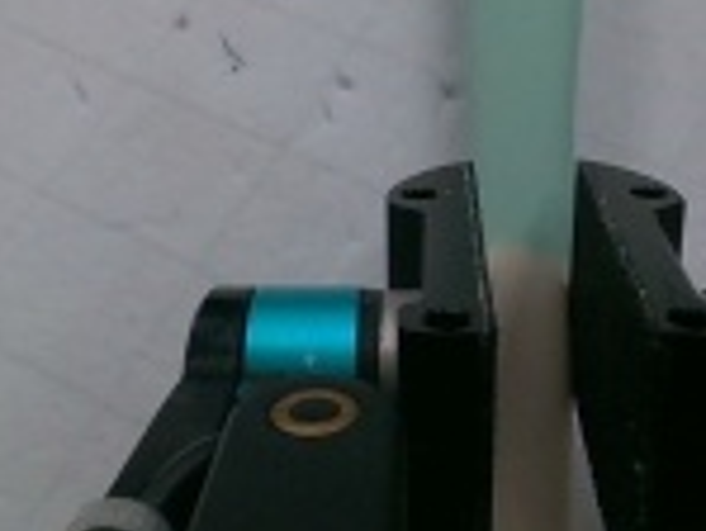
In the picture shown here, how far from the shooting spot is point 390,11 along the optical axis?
5.66 inches

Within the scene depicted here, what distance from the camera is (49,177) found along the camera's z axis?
0.132 meters

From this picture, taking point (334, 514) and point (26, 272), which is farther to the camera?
point (26, 272)

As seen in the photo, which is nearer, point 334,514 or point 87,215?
point 334,514

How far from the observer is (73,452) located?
0.114m

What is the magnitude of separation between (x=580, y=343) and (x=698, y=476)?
2.1cm

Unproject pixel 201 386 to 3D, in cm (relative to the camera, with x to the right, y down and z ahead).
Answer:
(-1.1, 0.9, 7.8)

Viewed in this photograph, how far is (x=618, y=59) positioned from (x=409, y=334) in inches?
3.18

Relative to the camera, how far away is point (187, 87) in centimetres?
13.8

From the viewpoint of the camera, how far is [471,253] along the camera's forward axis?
0.271 ft

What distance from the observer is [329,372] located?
0.076 meters

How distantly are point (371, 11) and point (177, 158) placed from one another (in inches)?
1.39

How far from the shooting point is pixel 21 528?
0.360 ft

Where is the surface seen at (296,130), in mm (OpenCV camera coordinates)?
(-7, -18, 134)

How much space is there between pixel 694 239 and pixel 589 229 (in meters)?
0.039

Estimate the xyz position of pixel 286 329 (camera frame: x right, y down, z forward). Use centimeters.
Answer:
(-0.5, 0.5, 7.7)

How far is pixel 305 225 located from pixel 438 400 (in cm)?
5.8

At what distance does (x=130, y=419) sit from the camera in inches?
4.55

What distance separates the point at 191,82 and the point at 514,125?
0.049 metres

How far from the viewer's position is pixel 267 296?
3.14 inches
